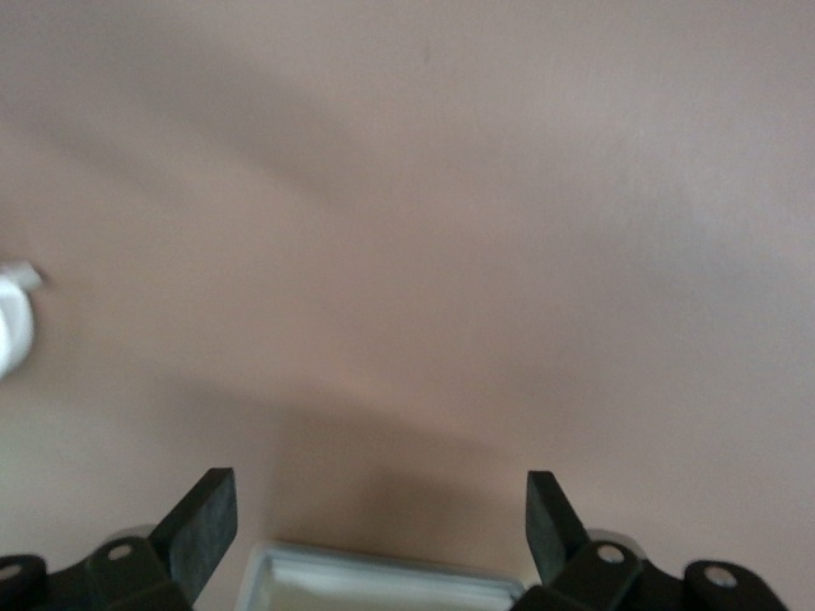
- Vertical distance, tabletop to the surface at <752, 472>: 0.000 meters
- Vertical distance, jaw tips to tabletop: 0.200 meters
